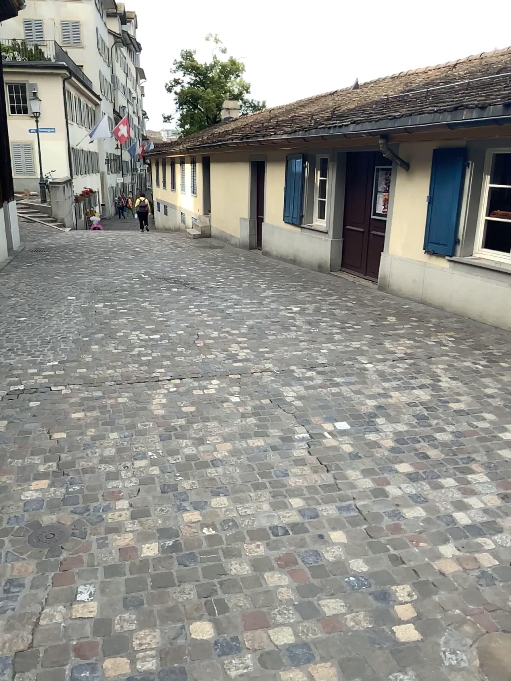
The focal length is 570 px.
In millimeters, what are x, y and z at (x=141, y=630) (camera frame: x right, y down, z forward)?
(-419, 1100, 2088)

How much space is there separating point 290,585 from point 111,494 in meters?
1.10

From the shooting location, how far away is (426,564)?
253cm

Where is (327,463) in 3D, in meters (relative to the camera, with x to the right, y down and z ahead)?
(0.44, 0.78, 3.37)

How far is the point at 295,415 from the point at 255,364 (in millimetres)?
1036

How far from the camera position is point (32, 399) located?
4160 mm

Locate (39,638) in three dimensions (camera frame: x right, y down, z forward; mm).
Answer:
(-777, 1107, 2047)

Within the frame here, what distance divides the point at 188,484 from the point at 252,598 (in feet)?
3.01

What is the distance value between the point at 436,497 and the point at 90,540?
179cm

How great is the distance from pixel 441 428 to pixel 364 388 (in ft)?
2.63

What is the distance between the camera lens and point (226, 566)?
8.07ft

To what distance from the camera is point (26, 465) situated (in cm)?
324

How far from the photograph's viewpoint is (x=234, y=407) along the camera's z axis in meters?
4.07

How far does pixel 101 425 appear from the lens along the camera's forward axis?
3736mm

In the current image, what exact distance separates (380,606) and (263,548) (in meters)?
0.58

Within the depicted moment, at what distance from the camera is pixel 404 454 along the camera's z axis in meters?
3.49

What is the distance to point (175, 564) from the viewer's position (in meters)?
2.46

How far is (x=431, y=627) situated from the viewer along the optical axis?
218cm
